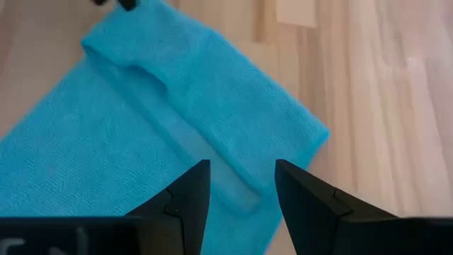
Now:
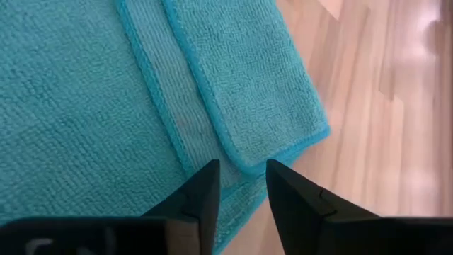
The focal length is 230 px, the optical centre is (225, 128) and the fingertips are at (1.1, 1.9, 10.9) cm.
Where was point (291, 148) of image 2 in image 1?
[297, 160]
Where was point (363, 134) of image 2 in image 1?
[376, 113]
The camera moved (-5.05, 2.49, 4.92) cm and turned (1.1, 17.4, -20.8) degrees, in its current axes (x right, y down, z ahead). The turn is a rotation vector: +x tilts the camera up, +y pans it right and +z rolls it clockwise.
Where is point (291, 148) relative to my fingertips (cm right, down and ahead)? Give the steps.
Match in image 1: (297, 160)
Lens distortion: small
With the camera's turn undone = (297, 160) rotated by (-1.1, -17.4, 20.8) degrees = (210, 174)
Parallax in x = 210 − 291 = -81 px
Pixels from centre = 210 − 225 = -15 px
Depth = (focal length × move right − pixels from centre × move ahead) ÷ parallax = (230 × (-5.05) − (-15) × 4.92) ÷ (-81) = (-1161.5 − (-73.8)) ÷ (-81) = -1087.7 ÷ (-81) = 13.4 cm
Right of the camera = (x − centre x) × depth ÷ focal length = (291 − 225) × 13.4 ÷ 230 = 3.8 cm
Down from the camera = (y − centre y) × depth ÷ focal length = (148 − 128) × 13.4 ÷ 230 = 1.2 cm
From the fingertips = (right, down, depth) − fingertips = (3.8, 1.2, 13.4) − (1.1, 1.9, 10.9) = (2.7, -0.7, 2.5) cm
Between the fingers? no
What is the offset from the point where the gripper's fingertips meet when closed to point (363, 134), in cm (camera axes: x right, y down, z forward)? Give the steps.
Match in image 1: (376, 113)
Lens distortion: small
With the camera's turn undone = (376, 113) rotated by (-1.1, -17.4, 20.8) degrees = (287, 155)
Parallax in x = 287 − 363 = -76 px
Pixels from centre = 287 − 225 = 62 px
Depth = (focal length × move right − pixels from centre × move ahead) ÷ parallax = (230 × (-5.05) − 62 × 4.92) ÷ (-76) = (-1161.5 − 305.04) ÷ (-76) = -1466.54 ÷ (-76) = 19.3 cm
Right of the camera = (x − centre x) × depth ÷ focal length = (363 − 225) × 19.3 ÷ 230 = 11.6 cm
Down from the camera = (y − centre y) × depth ÷ focal length = (134 − 128) × 19.3 ÷ 230 = 0.5 cm
From the fingertips = (right, down, depth) − fingertips = (11.6, 0.5, 19.3) − (1.1, 1.9, 10.9) = (10.5, -1.4, 8.4) cm
Between the fingers? no
